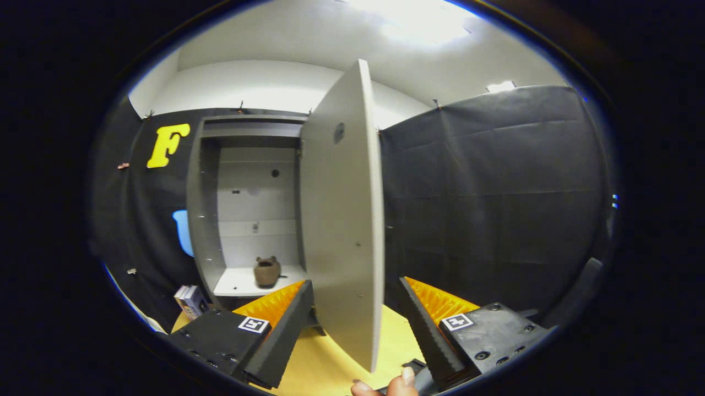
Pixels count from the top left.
For the point at (x=319, y=72) versus the point at (x=468, y=179), closer to the camera is the point at (x=468, y=179).
Measured point to point, the point at (x=468, y=179) and the point at (x=426, y=125) are 48.8 cm apart.
Of the point at (x=426, y=125) and the point at (x=472, y=267), the one with the larger depth is the point at (x=426, y=125).
